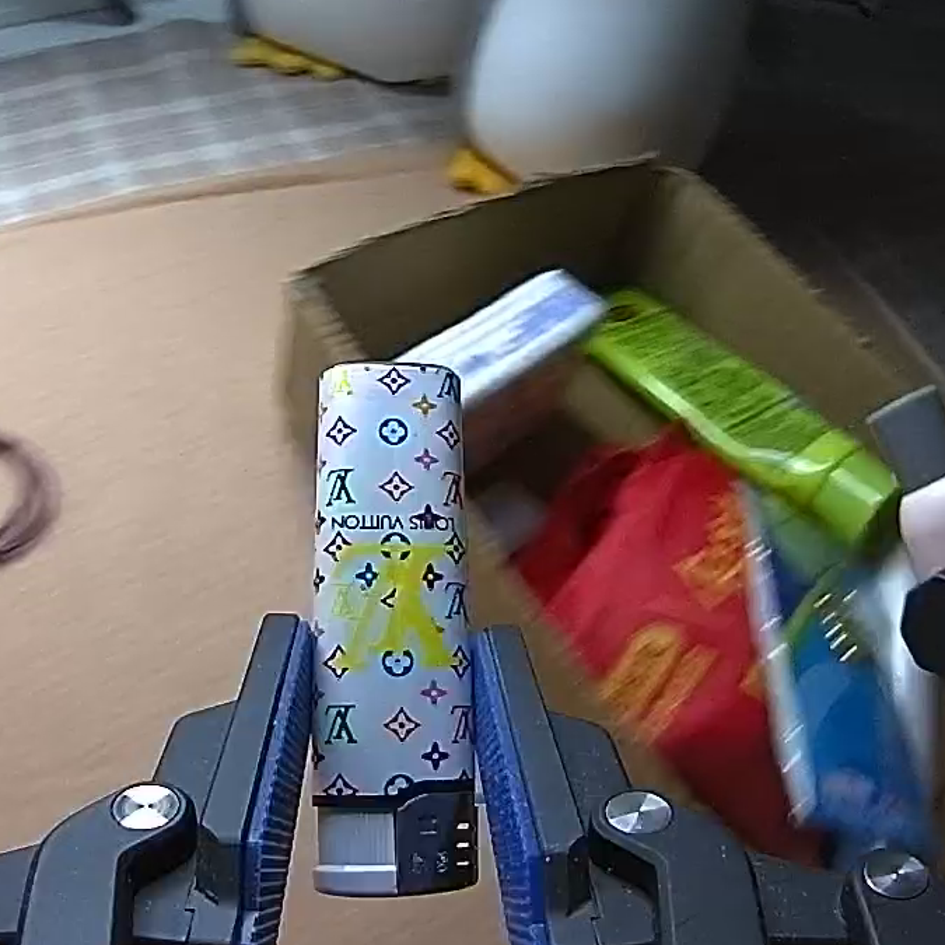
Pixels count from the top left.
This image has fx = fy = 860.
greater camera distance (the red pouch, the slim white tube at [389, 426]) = the red pouch
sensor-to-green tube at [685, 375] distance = 11.5 inches
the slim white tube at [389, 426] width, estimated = 0.9 inches
